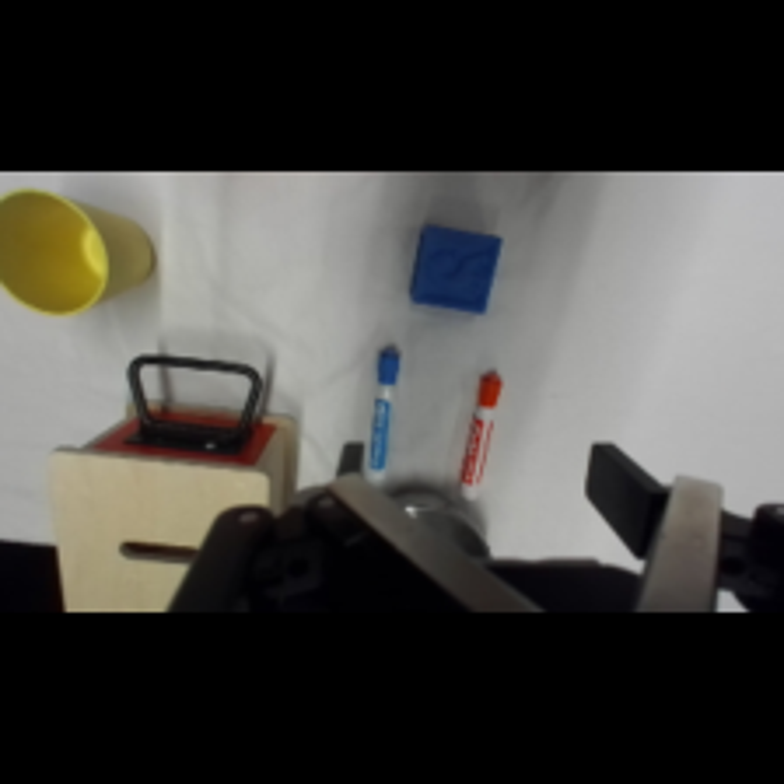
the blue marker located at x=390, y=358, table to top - 18 millimeters
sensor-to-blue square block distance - 301 millimeters
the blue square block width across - 56 millimeters
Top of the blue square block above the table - 54 millimeters
